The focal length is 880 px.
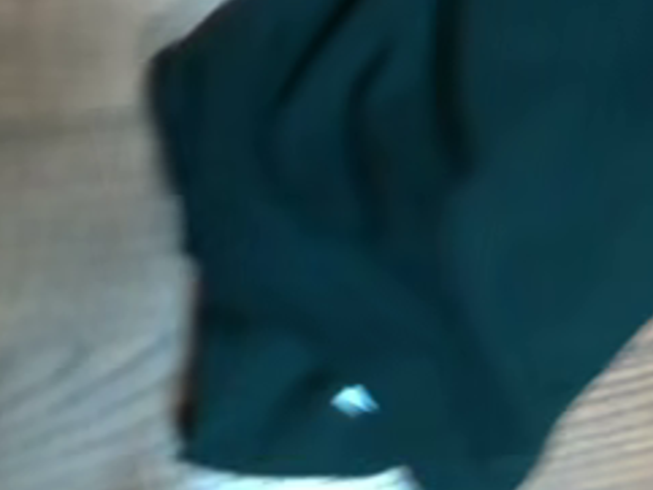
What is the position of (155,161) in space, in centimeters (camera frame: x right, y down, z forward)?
(-6.3, -3.1, 32.1)

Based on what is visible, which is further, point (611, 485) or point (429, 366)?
point (611, 485)

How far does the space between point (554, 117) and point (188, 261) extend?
0.476ft

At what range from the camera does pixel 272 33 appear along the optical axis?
0.30 m

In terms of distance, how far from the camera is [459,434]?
0.37 m

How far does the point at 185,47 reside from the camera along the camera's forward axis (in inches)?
12.02

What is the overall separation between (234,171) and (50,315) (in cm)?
9.4

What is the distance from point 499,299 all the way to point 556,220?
0.119ft

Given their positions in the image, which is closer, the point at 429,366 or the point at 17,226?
the point at 17,226

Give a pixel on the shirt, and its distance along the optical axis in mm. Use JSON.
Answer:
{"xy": [562, 115], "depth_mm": 325}

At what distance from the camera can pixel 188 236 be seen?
329 millimetres

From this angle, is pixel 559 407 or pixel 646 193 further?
pixel 559 407

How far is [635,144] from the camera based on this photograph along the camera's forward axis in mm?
334

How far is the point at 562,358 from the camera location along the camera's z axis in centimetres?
36.3

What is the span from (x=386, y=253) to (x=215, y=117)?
0.08 meters

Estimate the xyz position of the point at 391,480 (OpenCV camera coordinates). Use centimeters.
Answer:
(2.8, 10.2, 38.5)

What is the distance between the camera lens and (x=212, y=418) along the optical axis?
0.35 m

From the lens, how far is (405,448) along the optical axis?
0.37 meters
